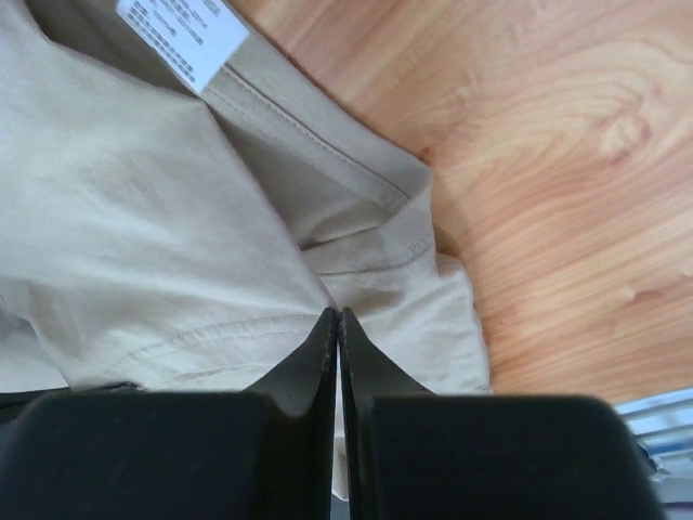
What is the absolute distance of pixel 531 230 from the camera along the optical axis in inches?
6.39

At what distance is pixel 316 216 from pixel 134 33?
0.086m

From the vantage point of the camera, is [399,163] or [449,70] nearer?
[449,70]

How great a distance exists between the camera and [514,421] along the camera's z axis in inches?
1.25

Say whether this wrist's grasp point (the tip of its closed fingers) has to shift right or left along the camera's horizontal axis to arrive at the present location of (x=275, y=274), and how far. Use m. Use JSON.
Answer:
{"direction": "left", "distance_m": 0.028}

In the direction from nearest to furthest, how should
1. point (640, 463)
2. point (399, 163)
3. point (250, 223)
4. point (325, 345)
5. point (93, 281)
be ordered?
point (640, 463)
point (325, 345)
point (399, 163)
point (250, 223)
point (93, 281)

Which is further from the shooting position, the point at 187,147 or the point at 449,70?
the point at 187,147

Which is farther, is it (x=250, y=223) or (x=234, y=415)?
(x=250, y=223)

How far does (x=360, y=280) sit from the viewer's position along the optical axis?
186 millimetres

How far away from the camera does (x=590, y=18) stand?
0.111 metres

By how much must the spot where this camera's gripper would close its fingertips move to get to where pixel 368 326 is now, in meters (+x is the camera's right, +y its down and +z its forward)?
(0.014, 0.013, 0.053)

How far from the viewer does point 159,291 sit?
0.671ft

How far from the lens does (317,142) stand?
5.74 inches

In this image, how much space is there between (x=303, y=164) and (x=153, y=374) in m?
0.167

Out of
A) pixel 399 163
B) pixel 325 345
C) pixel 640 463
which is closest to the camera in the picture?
pixel 640 463

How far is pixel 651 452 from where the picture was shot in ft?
0.894

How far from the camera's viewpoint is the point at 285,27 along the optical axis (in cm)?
12.3

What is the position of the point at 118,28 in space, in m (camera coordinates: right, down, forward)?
(-0.069, -0.071, 0.129)

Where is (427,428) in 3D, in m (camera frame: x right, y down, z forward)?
(0.006, 0.013, 0.031)

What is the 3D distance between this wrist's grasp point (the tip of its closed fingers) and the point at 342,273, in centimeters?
3.9

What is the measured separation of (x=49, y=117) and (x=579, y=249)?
0.674ft

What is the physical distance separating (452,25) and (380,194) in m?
0.061

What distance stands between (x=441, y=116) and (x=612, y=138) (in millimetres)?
55

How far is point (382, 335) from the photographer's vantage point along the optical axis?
20.6cm

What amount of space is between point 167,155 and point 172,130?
0.012 m

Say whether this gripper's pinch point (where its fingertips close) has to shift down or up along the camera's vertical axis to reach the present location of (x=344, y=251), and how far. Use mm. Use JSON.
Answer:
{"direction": "up", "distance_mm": 23}

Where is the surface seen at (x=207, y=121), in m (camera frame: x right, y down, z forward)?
(-0.046, -0.047, 0.144)
